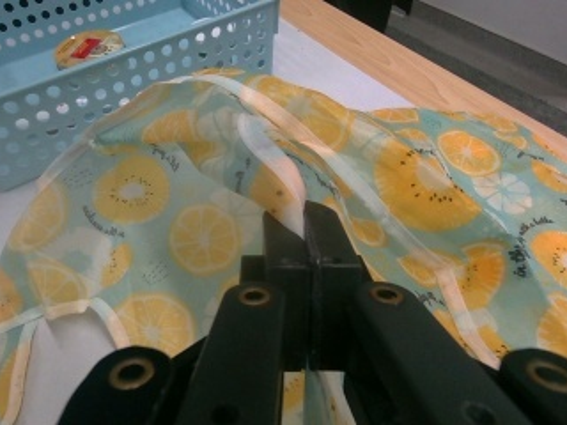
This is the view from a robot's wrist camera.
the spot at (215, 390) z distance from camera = 2.0 inches
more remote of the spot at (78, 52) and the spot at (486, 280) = the spot at (78, 52)
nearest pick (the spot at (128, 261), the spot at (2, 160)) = the spot at (128, 261)
